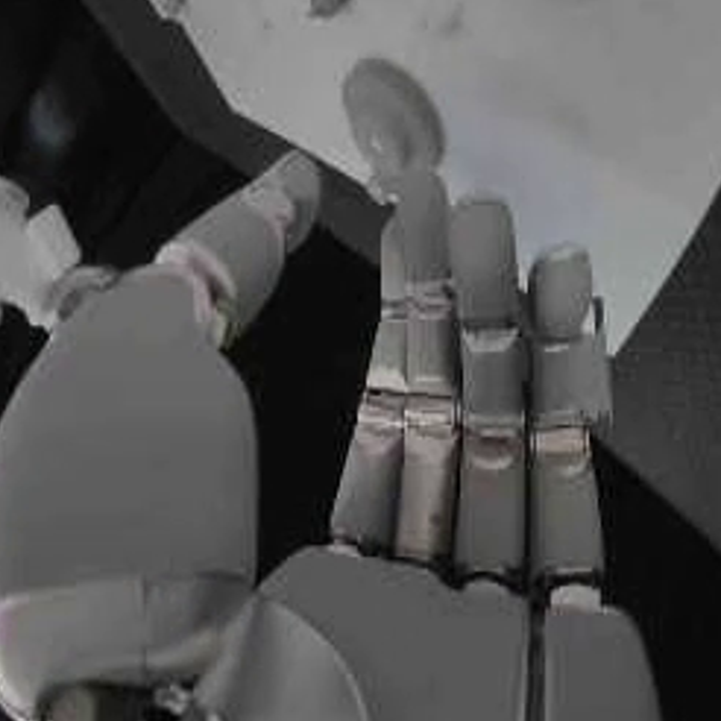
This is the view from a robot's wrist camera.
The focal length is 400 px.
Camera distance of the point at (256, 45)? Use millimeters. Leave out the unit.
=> 224
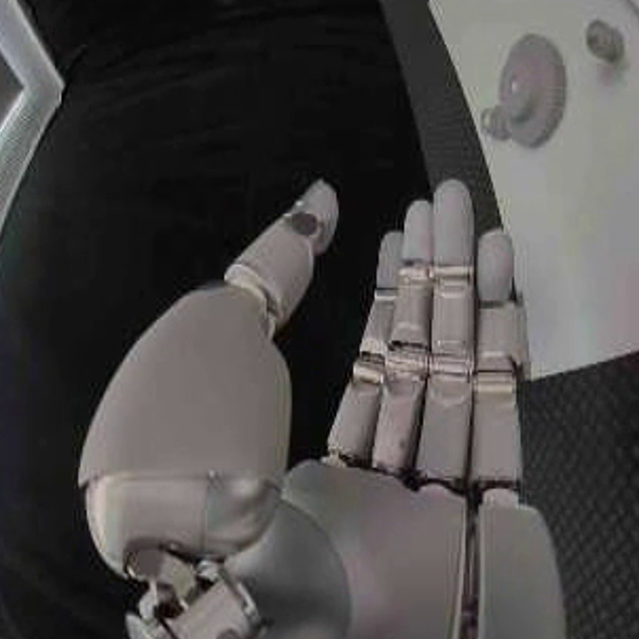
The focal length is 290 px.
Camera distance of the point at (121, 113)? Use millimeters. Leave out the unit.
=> 941
